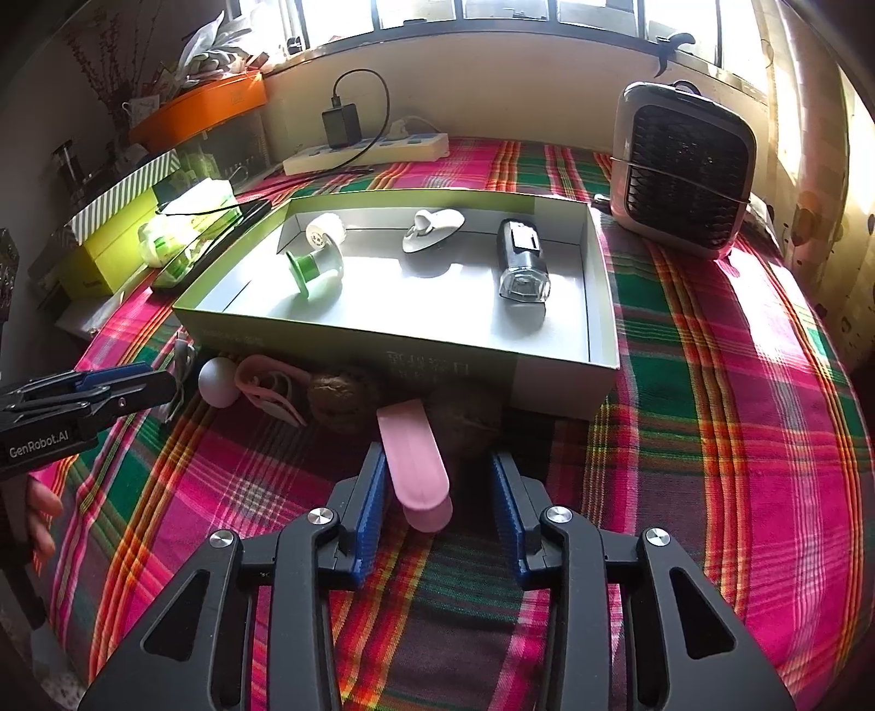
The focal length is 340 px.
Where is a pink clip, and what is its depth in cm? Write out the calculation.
Location: (420, 479)
Edge pixels: (390, 474), (442, 461)
Span in pixels = √((442 − 390)² + (474 − 461)²) = 54 px
True span ≈ 1.7 cm
Depth = focal length × true span ÷ span in pixels = 340 × 1.7 ÷ 54 = 10.7 cm
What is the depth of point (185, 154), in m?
0.36
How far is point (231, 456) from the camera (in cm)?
13.8
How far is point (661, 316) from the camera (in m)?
0.17
